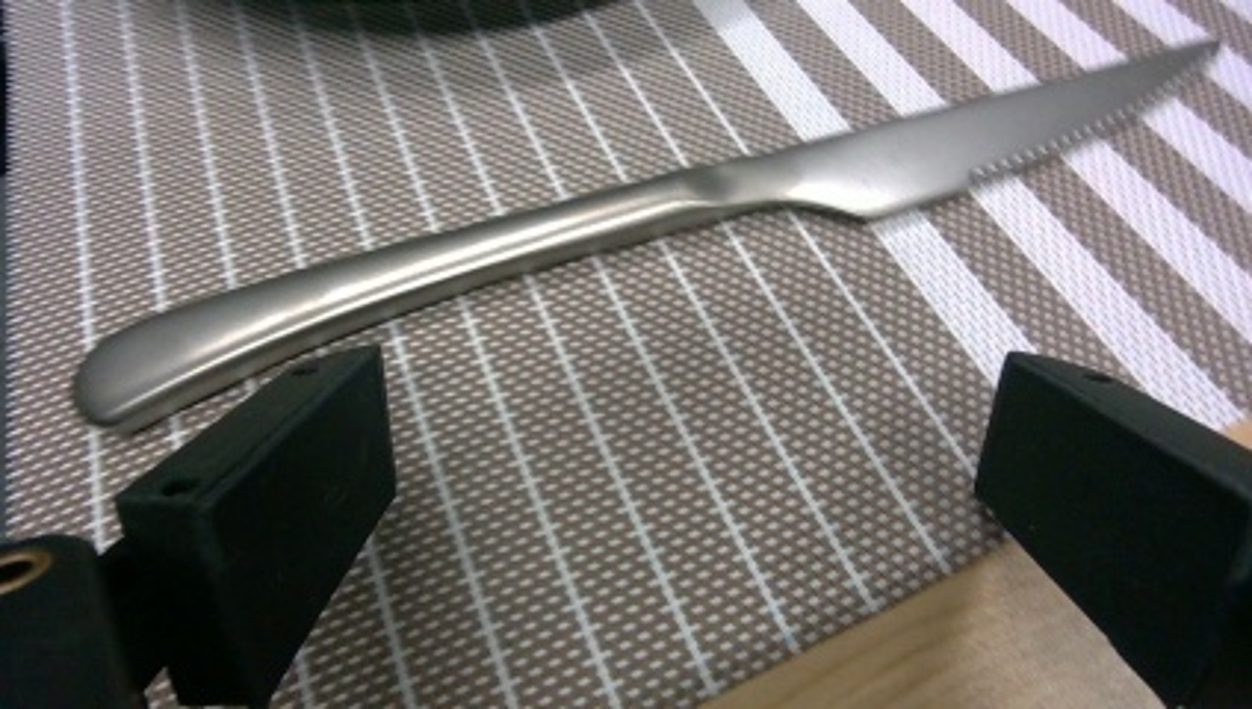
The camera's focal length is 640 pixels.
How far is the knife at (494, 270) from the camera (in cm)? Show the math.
Physical size: about 22.6 cm
Endpoints: (75, 390), (1197, 70)
Size in pixels = sqrt((1197 - 75)^2 + (390 - 70)^2) = 1167 px
Distance = focal length * physical size / size in pixels = 640 * 22.6 / 1167 = 12.4 cm
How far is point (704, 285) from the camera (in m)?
0.117
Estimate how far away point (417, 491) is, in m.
0.100
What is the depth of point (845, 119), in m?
0.135
